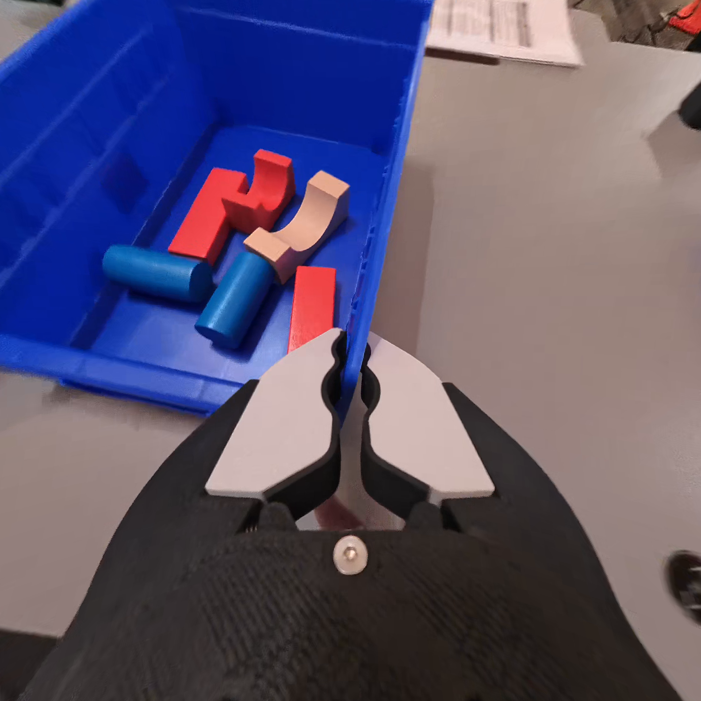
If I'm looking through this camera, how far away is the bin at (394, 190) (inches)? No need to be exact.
Estimated at 5 inches.

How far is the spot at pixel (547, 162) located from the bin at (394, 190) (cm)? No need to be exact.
The distance is about 27 centimetres.

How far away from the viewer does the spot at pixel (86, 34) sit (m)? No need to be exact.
0.18 metres from the camera.

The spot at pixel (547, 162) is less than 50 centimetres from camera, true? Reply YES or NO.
YES

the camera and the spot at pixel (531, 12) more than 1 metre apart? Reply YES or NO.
NO

